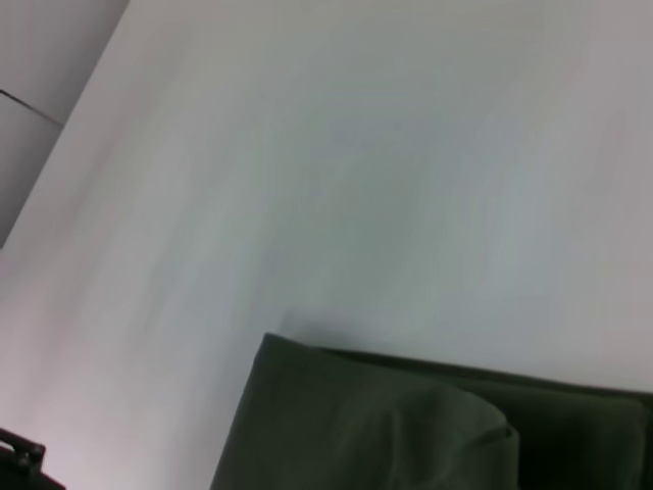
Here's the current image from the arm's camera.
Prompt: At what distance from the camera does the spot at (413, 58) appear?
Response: That's 0.418 m.

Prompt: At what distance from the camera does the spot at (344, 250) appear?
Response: That's 0.391 m.

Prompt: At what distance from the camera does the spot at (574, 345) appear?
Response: That's 0.279 m.

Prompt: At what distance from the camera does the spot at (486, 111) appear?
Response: That's 0.362 m.

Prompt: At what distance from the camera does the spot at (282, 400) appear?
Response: That's 0.360 m.

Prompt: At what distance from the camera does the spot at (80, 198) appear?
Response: That's 0.674 m.

